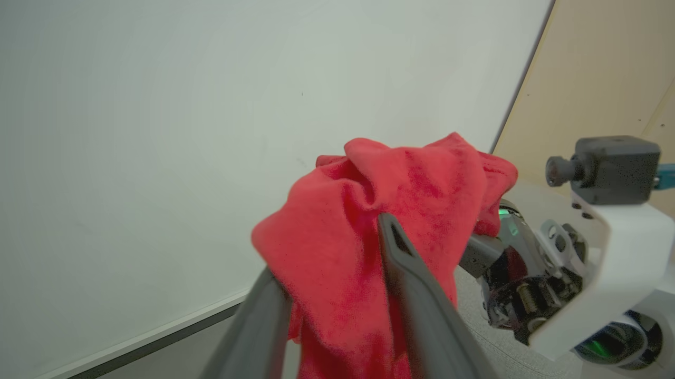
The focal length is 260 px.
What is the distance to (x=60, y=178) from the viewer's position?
35.5 cm

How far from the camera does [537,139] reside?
1.216m

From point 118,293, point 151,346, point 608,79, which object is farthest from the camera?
point 608,79

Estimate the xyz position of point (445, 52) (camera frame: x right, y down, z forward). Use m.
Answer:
(0.355, -0.494, 0.832)

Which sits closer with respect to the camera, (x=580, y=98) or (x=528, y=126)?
(x=580, y=98)

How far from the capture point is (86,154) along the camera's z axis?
0.366 meters

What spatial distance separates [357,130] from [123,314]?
2.282ft

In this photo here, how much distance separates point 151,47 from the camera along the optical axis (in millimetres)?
366

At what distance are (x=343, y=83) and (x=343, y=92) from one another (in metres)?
0.022

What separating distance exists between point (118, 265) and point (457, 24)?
1.110 meters

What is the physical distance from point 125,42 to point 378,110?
1.917ft

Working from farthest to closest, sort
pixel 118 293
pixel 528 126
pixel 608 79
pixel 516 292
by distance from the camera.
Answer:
pixel 528 126 → pixel 608 79 → pixel 118 293 → pixel 516 292

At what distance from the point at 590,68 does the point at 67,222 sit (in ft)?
5.449

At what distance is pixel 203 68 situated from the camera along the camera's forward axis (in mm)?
422

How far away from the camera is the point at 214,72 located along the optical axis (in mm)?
436

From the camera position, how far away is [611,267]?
0.373 ft

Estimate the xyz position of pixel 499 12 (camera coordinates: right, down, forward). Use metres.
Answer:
(0.620, -0.726, 0.942)

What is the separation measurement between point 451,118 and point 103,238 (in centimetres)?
114.1

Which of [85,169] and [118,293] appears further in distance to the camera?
[118,293]

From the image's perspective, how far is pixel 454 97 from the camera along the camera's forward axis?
99.0 cm

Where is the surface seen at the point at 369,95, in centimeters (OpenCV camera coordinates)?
(8.6, -29.1, 70.0)

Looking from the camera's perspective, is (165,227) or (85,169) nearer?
(85,169)

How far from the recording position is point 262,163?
1.882 feet
